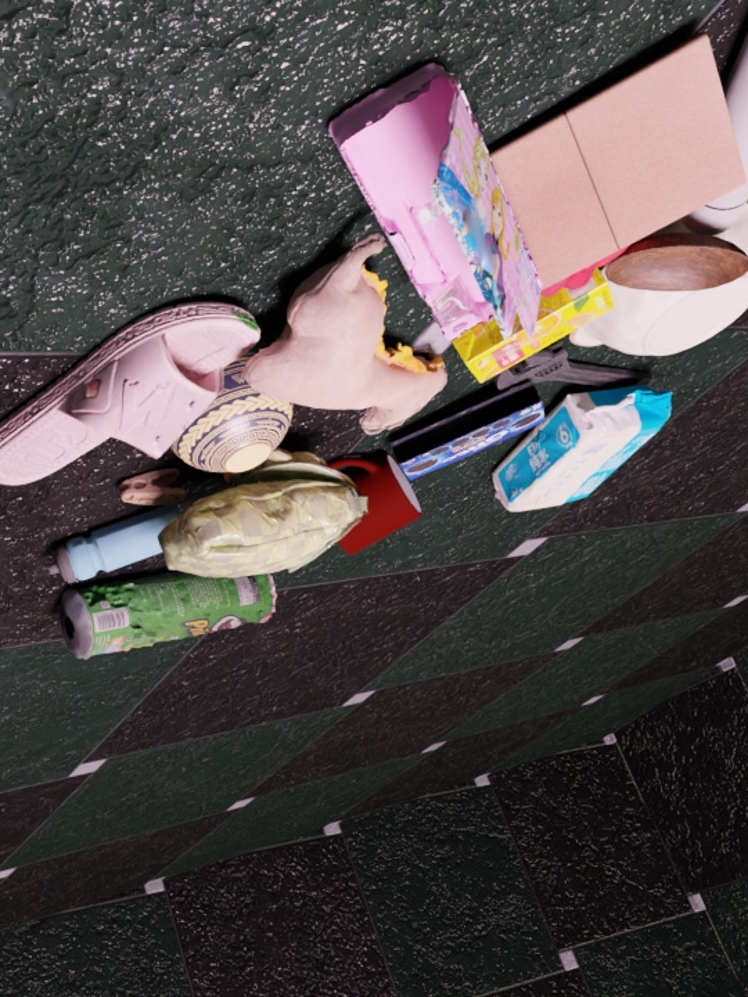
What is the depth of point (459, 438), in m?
1.241
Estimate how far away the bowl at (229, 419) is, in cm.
103.5
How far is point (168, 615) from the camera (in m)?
1.273
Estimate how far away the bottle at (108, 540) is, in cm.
117.1
